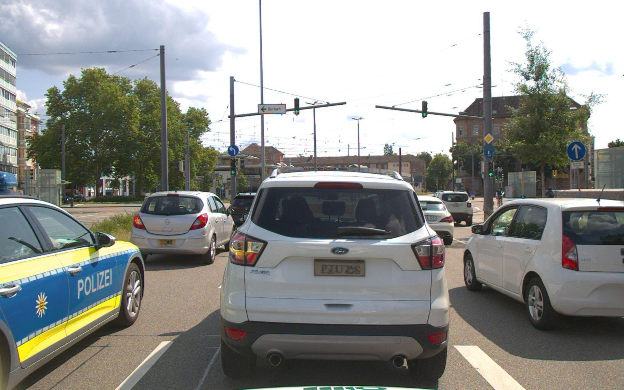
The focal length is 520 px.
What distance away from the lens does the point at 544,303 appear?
6058mm

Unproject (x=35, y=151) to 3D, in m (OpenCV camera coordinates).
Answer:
(-40.45, -5.52, 75.35)

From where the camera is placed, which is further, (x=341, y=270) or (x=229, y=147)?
(x=229, y=147)

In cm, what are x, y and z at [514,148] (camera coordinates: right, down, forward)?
(765, -162, 2037)

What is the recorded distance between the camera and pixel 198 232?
34.4 feet

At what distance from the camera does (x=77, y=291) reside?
4350 mm

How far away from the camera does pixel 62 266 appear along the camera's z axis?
164 inches

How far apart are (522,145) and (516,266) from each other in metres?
14.2

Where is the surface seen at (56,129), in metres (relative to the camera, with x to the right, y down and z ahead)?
(-38.60, -8.78, 77.73)

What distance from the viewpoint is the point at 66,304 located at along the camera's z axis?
13.7 feet

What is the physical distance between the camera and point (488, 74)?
93.5ft

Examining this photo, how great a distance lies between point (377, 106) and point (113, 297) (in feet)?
79.9

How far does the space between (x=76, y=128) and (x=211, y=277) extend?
75.9 metres

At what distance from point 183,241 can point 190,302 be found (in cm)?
322

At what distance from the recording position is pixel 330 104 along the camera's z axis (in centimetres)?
2807

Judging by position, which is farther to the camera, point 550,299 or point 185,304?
point 185,304

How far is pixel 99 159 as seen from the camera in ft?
260

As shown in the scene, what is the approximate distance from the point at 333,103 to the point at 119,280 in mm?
26634

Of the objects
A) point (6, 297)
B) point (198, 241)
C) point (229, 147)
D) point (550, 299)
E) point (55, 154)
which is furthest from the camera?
point (55, 154)

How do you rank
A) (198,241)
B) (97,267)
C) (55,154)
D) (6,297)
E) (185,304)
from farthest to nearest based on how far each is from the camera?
(55,154), (198,241), (185,304), (97,267), (6,297)

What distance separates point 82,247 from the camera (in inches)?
183

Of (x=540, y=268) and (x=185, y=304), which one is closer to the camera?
(x=540, y=268)

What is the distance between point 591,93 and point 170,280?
16807 millimetres
